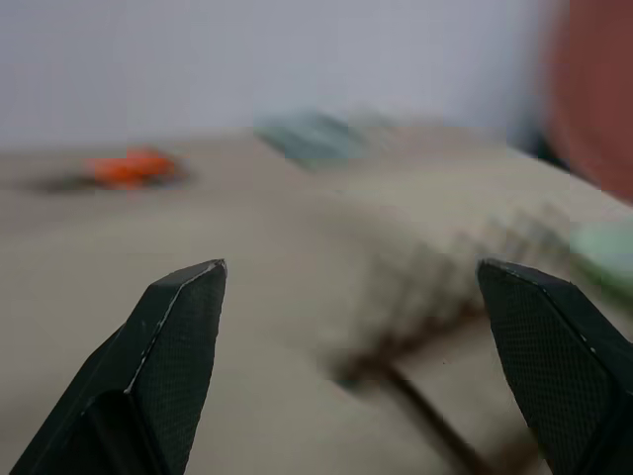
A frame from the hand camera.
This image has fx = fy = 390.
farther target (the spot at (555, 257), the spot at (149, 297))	spot at (555, 257)
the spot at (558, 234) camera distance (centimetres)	50.2
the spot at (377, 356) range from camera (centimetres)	29.1
